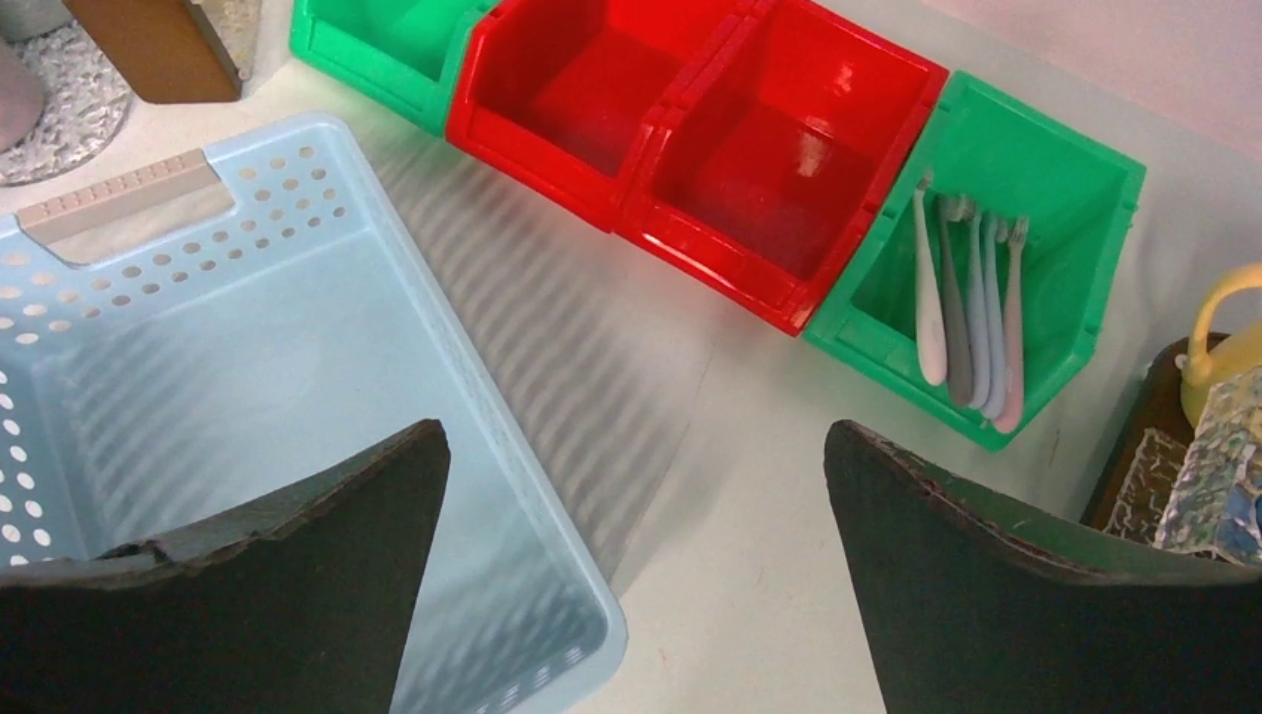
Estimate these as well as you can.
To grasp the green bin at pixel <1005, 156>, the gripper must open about 12 centimeters.
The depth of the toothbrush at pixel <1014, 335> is 34 centimeters.
